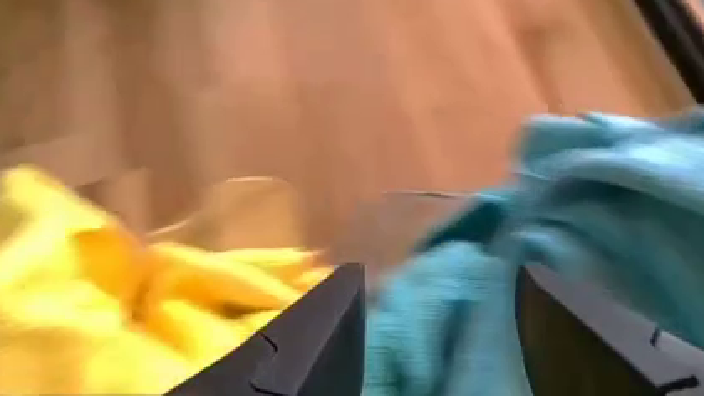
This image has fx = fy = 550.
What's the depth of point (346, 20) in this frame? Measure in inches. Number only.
15.4
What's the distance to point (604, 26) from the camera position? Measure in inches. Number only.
14.4
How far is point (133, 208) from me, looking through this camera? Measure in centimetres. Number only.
35.0
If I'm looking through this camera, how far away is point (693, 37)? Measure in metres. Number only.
0.344
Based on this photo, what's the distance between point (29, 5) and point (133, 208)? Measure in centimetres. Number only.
20.3
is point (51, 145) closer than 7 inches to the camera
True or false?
False.
